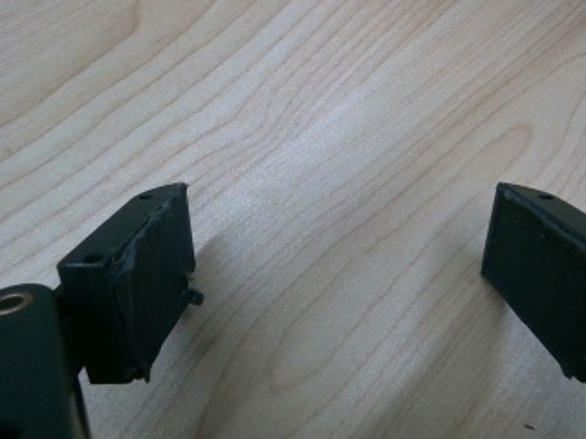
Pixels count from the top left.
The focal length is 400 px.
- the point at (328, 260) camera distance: 10.2 cm
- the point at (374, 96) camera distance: 12.4 cm
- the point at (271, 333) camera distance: 9.5 cm
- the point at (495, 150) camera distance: 11.4 cm
